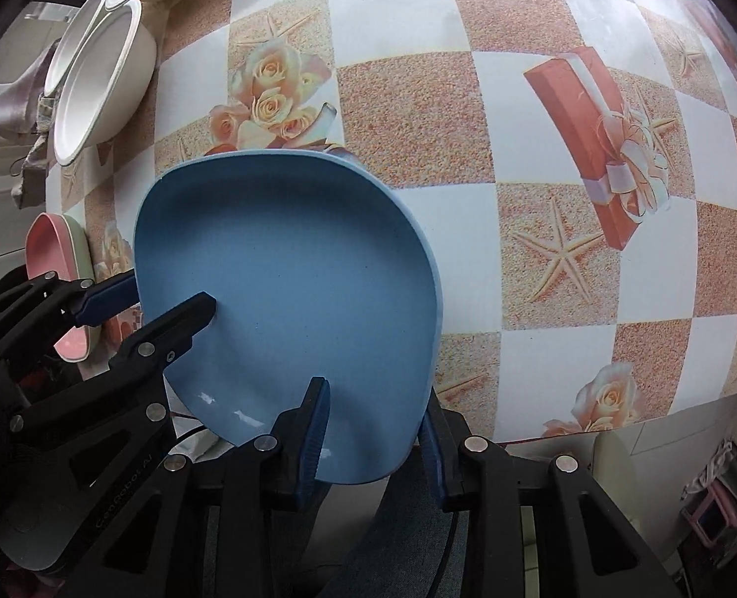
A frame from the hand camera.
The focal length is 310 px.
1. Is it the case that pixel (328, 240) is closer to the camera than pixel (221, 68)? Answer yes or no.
yes
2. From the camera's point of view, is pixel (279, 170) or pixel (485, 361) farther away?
pixel (485, 361)
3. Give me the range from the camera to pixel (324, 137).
roughly 132 mm
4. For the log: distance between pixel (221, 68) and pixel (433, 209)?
roughly 152 mm
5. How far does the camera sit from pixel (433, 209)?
roughly 132 mm
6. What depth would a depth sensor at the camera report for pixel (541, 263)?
roughly 126 mm
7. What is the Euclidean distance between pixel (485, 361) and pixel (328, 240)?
roughly 99 mm
